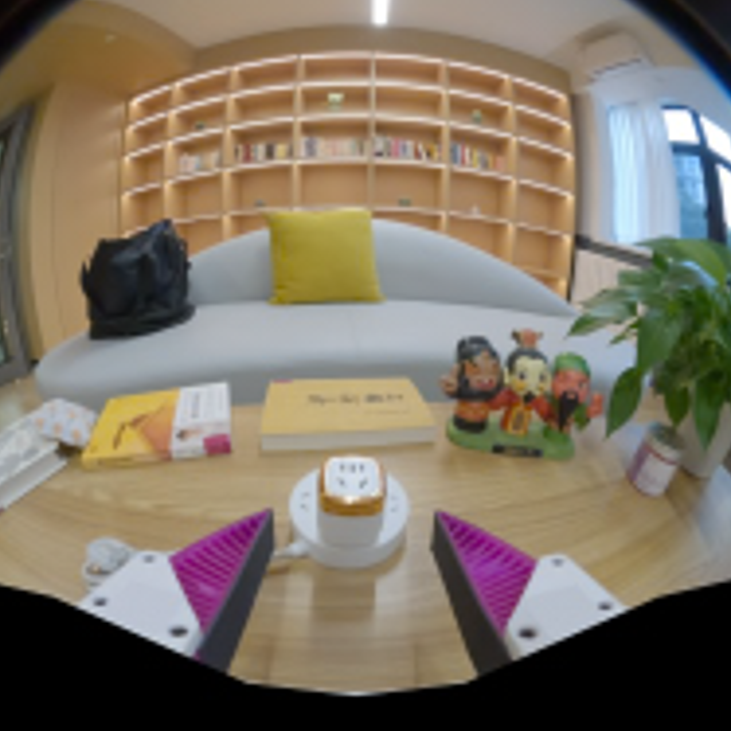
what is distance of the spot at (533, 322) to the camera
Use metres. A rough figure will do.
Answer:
roughly 1.12 m
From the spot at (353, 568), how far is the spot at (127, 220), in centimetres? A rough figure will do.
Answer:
roughly 311 cm
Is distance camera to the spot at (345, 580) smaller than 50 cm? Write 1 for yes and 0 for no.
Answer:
1
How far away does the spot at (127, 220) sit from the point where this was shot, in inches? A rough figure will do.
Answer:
roughly 85 in
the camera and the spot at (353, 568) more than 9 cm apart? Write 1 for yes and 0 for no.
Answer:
1
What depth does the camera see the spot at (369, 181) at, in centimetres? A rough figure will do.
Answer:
roughly 224 cm
